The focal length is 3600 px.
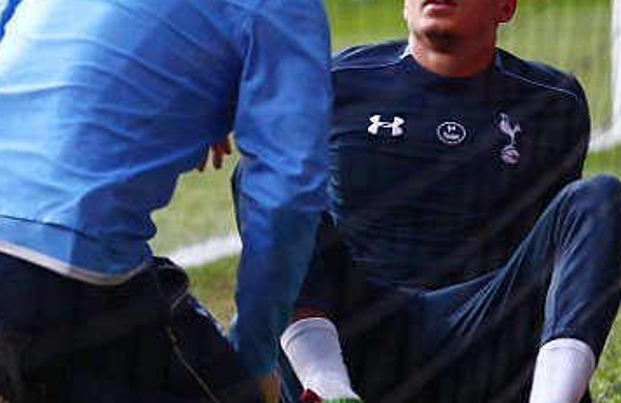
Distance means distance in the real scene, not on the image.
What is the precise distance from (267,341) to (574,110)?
1510 mm

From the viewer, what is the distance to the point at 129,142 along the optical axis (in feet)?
20.4

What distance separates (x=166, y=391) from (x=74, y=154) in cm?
72

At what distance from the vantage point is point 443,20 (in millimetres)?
7669

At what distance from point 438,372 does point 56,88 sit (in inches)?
58.4

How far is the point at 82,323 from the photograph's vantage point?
6.38 m

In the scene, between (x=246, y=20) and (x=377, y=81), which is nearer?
(x=246, y=20)

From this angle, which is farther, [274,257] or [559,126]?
[559,126]

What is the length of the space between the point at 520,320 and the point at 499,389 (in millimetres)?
197

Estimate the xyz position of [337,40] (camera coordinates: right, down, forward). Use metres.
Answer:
(0.18, -1.04, 23.29)

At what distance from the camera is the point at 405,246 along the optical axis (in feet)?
25.3

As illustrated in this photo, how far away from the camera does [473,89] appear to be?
25.6 ft

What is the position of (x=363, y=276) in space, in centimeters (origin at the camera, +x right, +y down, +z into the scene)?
(11, 16, 753)

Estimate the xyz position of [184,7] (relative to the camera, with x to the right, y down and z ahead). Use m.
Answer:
(-0.22, -0.34, 6.30)

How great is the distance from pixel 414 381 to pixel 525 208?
0.45 meters

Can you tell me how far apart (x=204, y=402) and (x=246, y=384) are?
93mm

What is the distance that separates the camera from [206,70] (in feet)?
20.8

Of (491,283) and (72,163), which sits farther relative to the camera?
(491,283)

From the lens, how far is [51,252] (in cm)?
615

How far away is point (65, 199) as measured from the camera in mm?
6108

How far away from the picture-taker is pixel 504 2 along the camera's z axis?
7.85 m
